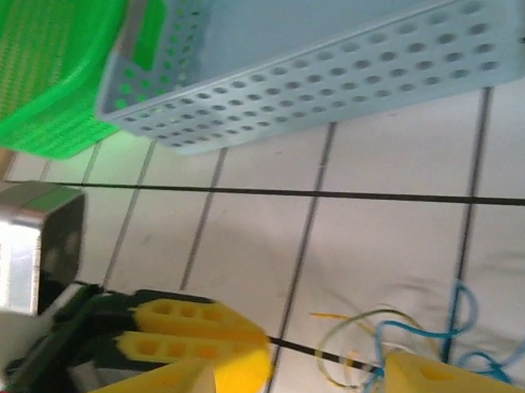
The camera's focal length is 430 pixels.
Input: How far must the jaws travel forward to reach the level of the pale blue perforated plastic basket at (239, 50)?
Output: Roughly 13.6 in.
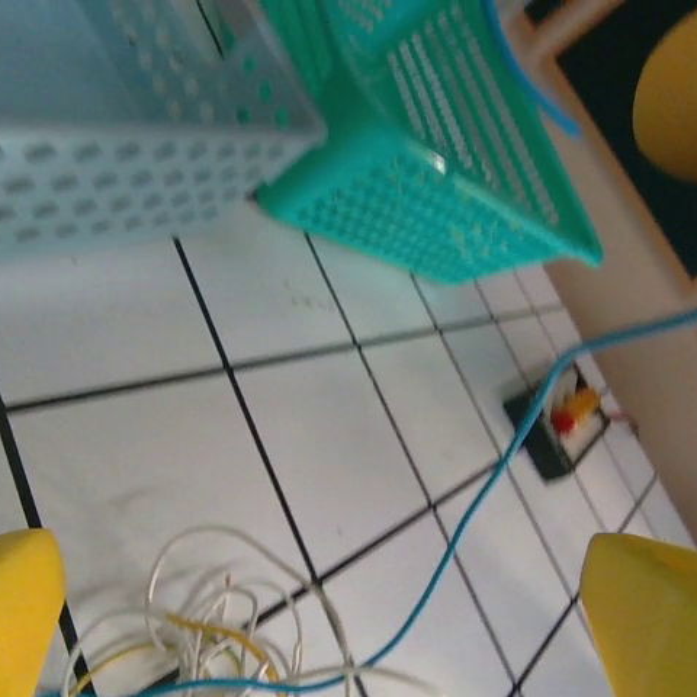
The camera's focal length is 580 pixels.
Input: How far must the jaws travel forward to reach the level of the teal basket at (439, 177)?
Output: Roughly 8.7 in.
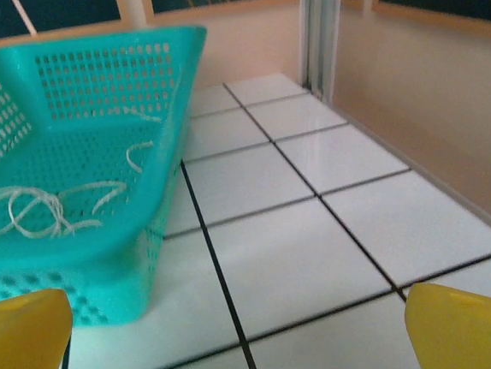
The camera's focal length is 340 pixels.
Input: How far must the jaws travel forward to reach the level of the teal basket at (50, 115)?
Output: Roughly 13.8 in.
